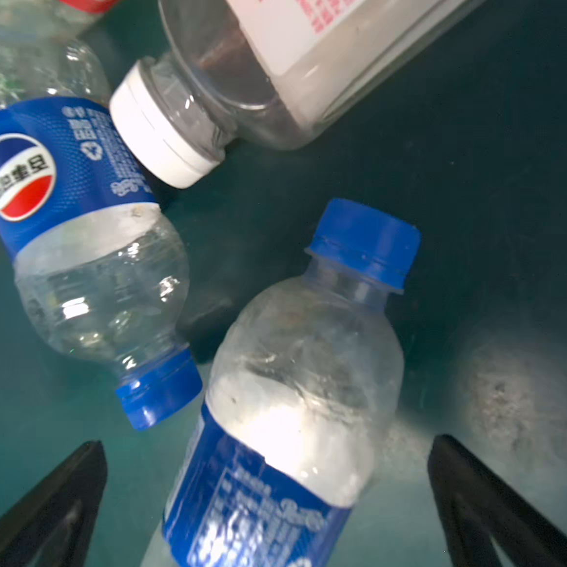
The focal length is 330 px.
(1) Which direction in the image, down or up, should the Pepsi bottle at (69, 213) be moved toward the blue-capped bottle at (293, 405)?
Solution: down
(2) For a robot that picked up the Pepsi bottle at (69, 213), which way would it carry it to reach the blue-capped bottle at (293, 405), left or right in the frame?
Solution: right
